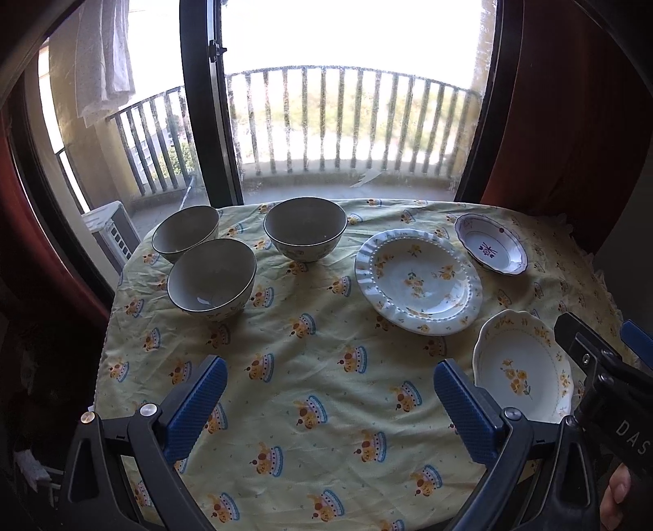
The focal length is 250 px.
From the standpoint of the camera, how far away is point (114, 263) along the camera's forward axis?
108.3 centimetres

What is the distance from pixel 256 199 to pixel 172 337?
52.9 centimetres

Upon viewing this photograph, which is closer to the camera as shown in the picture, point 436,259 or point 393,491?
point 393,491

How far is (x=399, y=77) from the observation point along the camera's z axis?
0.456m

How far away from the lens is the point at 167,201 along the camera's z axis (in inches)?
73.66

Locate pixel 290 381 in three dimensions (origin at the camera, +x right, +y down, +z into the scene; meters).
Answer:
(-0.046, 0.115, 0.283)

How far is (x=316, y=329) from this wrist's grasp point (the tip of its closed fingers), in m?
0.196

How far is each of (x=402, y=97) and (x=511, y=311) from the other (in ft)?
1.877

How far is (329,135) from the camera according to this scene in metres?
0.586

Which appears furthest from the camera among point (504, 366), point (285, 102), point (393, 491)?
point (285, 102)

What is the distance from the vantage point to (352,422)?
10.00 inches

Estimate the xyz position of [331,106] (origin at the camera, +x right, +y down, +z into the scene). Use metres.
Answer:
(0.005, -0.455, 0.521)

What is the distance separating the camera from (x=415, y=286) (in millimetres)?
377

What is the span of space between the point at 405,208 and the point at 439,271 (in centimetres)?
19.2

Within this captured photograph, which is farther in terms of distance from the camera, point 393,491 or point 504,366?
point 504,366

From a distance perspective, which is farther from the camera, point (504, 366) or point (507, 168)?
point (507, 168)

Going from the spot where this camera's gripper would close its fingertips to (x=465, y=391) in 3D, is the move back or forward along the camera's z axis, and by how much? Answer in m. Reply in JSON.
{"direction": "back", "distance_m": 0.050}

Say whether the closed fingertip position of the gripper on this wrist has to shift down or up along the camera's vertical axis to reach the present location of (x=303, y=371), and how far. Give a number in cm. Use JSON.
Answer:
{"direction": "down", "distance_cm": 6.9}

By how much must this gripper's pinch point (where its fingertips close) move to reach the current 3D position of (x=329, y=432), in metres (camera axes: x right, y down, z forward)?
(0.001, 0.129, 0.116)

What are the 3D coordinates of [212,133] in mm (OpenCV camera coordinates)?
(-284, -369, 478)

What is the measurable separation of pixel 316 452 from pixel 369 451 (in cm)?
5.8

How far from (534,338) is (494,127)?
23.55 inches

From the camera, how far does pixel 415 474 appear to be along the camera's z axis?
21.2 centimetres

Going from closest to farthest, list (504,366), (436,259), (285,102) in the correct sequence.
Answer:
1. (504,366)
2. (436,259)
3. (285,102)

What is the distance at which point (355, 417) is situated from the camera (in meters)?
0.258

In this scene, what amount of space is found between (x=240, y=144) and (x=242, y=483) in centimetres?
71.9

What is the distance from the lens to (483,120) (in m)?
0.513
